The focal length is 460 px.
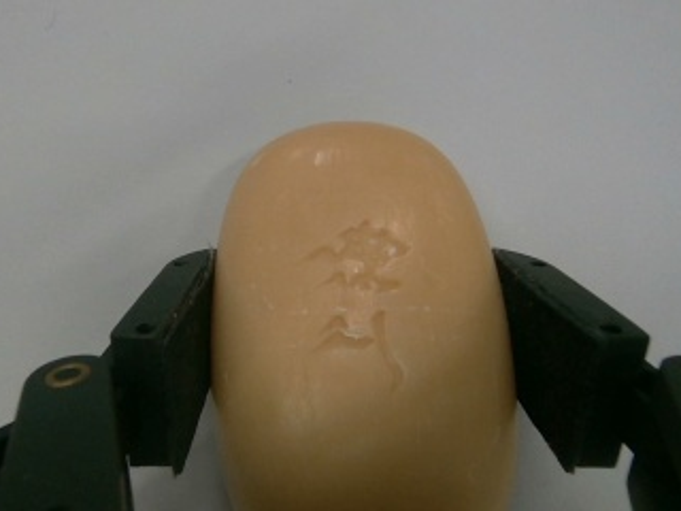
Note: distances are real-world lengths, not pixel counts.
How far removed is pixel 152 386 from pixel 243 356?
1.5 centimetres

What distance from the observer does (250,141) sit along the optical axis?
4.93 inches

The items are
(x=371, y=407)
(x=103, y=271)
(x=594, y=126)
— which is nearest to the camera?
(x=371, y=407)

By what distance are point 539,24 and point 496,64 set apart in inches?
0.87

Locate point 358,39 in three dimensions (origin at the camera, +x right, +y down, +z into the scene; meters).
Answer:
(0.005, -0.065, 0.140)

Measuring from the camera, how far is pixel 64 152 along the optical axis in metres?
0.122

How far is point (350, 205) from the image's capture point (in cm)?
8.3

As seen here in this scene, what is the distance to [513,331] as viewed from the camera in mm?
87

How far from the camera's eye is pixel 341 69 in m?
0.136

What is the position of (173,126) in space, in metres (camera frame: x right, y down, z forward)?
(-0.047, -0.036, 0.126)

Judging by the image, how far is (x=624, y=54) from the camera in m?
0.141

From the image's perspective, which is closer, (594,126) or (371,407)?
(371,407)

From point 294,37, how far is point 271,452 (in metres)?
0.120

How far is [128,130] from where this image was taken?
125 millimetres

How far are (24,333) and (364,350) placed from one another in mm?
84

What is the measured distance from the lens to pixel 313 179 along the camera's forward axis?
86mm

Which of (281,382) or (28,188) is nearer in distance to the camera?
(281,382)

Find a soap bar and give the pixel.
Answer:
(360, 320)
